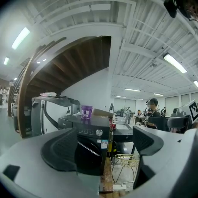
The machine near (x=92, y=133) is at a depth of 1.7 ft.
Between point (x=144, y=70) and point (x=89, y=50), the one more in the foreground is point (x=89, y=50).
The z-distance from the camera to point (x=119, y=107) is 16.5 ft.
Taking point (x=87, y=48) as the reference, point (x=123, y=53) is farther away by 1.1 ft.
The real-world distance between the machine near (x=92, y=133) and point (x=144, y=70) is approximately 9.2 ft.
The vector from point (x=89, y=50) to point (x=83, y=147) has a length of 5.7 ft.
